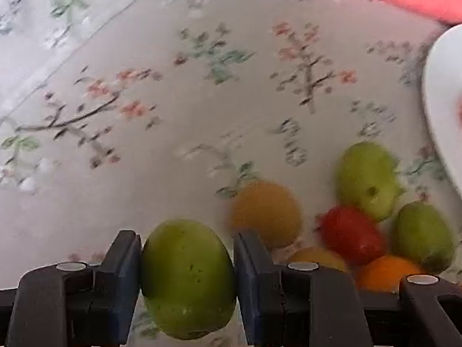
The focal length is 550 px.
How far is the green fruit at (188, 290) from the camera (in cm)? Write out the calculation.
Actual span ≈ 3.1 cm
Edges: (182, 220), (193, 339)
Span in pixels = √((193 - 182)² + (339 - 220)²) = 120 px
Depth = focal length · actual span / span in pixels = 550 · 3.1 / 120 = 14.2 cm
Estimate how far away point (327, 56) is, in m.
0.303
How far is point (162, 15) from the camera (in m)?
0.298
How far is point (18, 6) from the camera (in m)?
0.252
